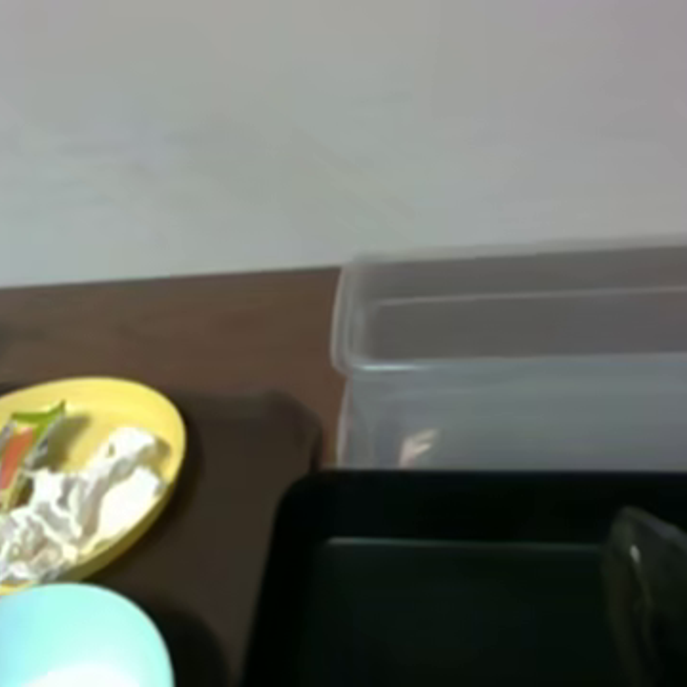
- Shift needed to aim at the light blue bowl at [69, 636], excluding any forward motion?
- To line the gripper up with the light blue bowl, it should move 3.7in left and 6.1in down.
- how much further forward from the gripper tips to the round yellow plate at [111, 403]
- Counting only the direction the gripper points, the round yellow plate is ahead of the jaw tips by 11.9in.
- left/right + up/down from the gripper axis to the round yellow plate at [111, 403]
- The sideways and vertical offset from the gripper's axis to the round yellow plate at [111, 403] is 4.9in left and 5.8in down.
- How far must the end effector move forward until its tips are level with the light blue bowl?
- The axial distance from the jaws to the light blue bowl is 4.6in.
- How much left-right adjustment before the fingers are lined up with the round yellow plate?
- The side-to-side move that centers the gripper on the round yellow plate is 4.9in left.
